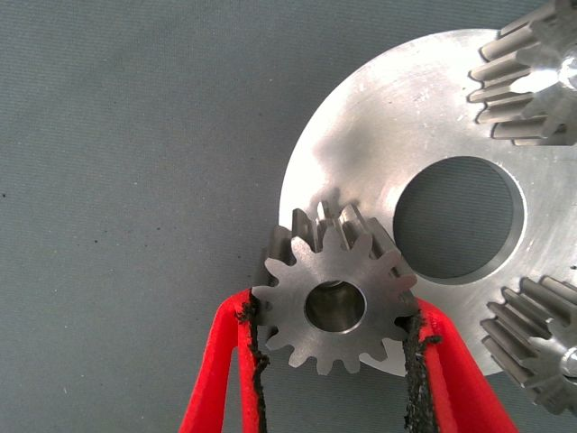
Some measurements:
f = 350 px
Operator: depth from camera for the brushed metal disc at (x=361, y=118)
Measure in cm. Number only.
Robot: 13.3
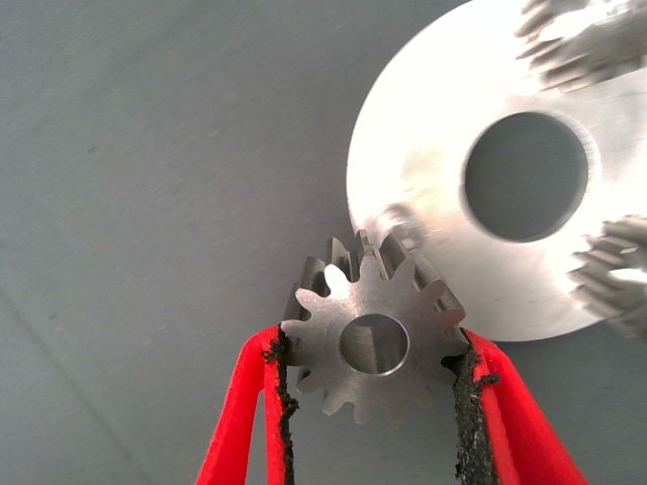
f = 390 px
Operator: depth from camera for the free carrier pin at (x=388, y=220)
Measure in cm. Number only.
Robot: 16.6
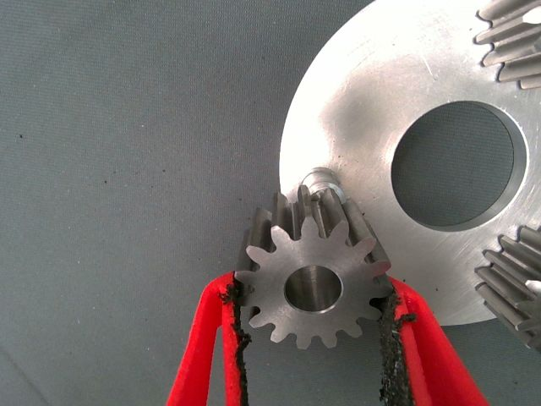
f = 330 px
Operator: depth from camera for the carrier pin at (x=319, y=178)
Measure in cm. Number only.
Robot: 13.1
